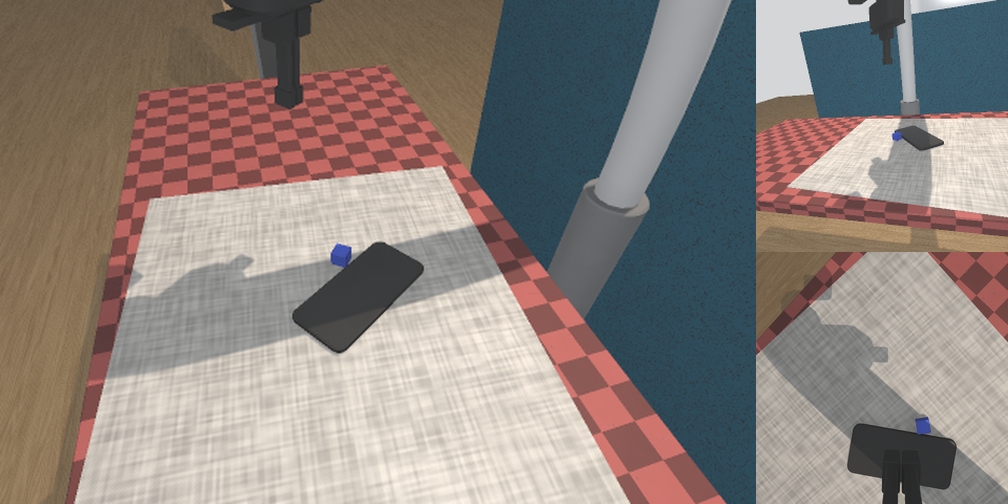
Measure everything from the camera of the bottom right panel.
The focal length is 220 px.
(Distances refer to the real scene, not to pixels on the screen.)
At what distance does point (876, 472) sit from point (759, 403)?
21.4 cm

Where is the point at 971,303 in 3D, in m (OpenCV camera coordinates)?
(0.134, -0.113, 0.328)

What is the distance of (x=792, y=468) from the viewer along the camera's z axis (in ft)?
1.200

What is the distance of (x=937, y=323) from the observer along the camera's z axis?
0.334m

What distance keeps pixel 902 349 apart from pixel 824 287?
15.4cm

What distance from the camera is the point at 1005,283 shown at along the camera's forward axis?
322mm

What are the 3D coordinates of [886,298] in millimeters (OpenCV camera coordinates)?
(7, -121, 342)

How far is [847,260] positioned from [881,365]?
0.169 m

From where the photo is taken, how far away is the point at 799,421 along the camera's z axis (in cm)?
36.2

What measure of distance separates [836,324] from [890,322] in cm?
8.3

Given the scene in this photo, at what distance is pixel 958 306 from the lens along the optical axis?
0.330 metres

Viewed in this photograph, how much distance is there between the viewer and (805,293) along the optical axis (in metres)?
0.357

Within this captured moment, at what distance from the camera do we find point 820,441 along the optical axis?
36.0 cm

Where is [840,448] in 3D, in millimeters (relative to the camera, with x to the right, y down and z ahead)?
(-65, 110, 356)

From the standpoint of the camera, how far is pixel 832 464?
0.358 meters

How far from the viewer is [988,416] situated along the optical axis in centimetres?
32.9
